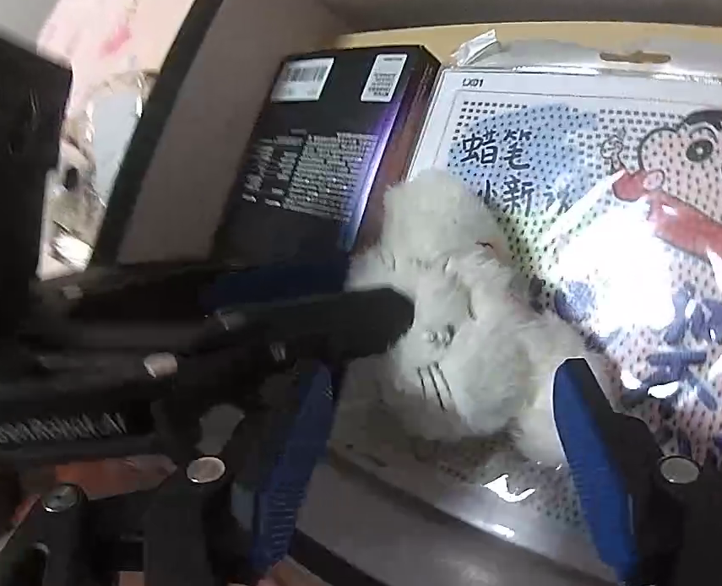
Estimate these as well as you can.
1. What's the depth of point (653, 154) in this frame?
(a) 0.14m
(b) 0.30m
(c) 0.21m
(d) 0.44m
(a)
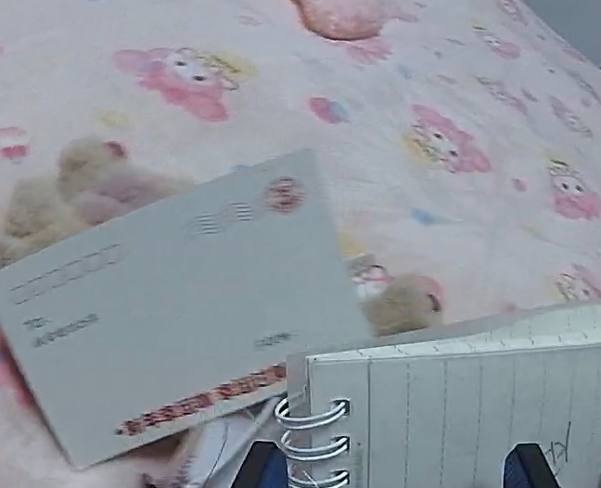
2. What's the depth of point (65, 9) in this frame?
(a) 0.17m
(b) 0.82m
(c) 0.37m
(c)
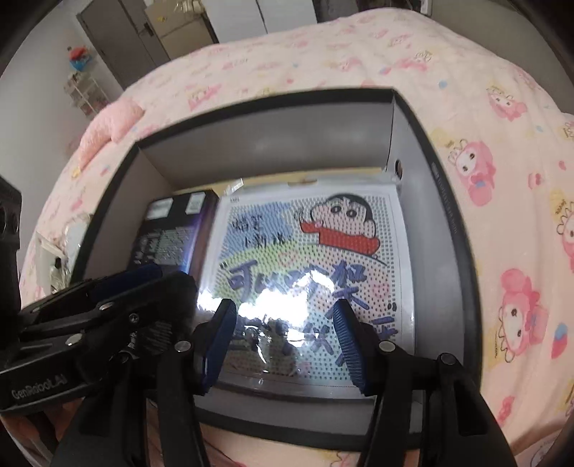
3. What's the depth of point (156, 89) in this frame?
(a) 0.38m
(b) 0.60m
(c) 0.94m
(b)
